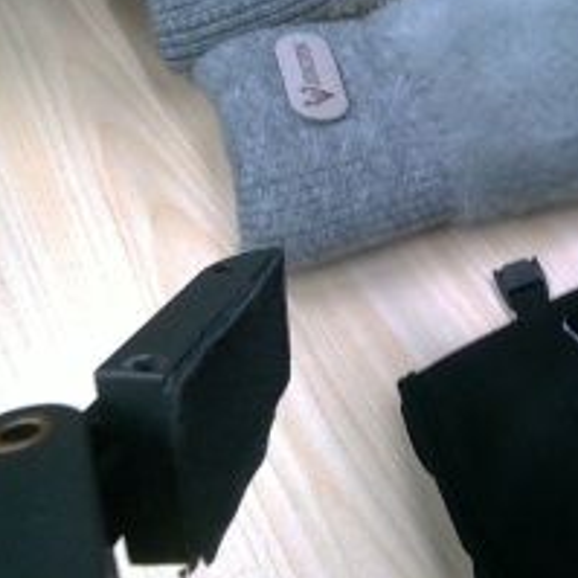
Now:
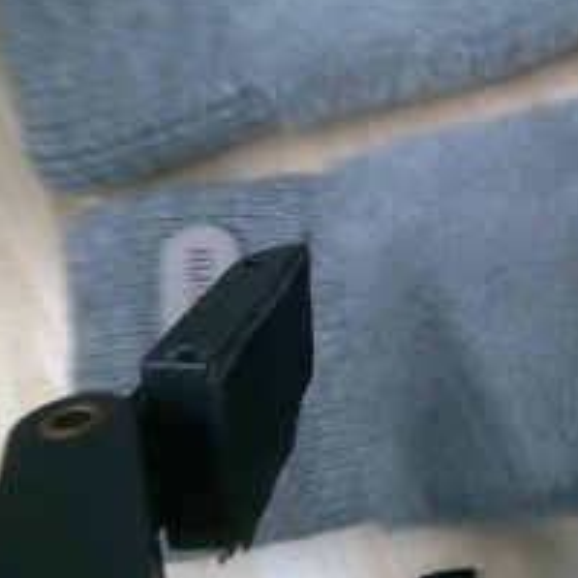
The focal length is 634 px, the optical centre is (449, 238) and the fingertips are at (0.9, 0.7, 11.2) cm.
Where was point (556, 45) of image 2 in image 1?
out of view
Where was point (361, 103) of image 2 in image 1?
out of view
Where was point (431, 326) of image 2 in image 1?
[468, 65]
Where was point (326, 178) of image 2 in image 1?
[375, 16]
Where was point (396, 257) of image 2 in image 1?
[436, 35]
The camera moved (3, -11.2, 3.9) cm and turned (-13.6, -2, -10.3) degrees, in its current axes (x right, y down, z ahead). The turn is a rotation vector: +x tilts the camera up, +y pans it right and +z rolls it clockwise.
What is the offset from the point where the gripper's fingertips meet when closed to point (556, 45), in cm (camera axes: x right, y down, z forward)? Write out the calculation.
Same point in image 1: out of view, so can't triangulate
Depth by eye ≈ 17.0 cm
Right of the camera = (x - centre x) * depth / focal length = (556 - 449) * 17.0 / 634 = 2.9 cm
Down from the camera = (y - centre y) * depth / focal length = (45 - 238) * 17.0 / 634 = -5.2 cm
Offset = (right, down, depth) - fingertips = (2.9, -5.2, 17.0) - (0.9, 0.7, 11.2) = (2.0, -5.9, 5.8) cm
Is that point where the fingertips would close? no
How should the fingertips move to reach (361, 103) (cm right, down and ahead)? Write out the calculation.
Same point in image 1: out of view, so can't triangulate
Depth by eye ≈ 16.5 cm
Right of the camera = (x - centre x) * depth / focal length = (361 - 449) * 16.5 / 634 = -2.3 cm
Down from the camera = (y - centre y) * depth / focal length = (103 - 238) * 16.5 / 634 = -3.5 cm
Offset = (right, down, depth) - fingertips = (-2.3, -3.5, 16.5) - (0.9, 0.7, 11.2) = (-3.2, -4.2, 5.3) cm
Is that point where the fingertips would close? no
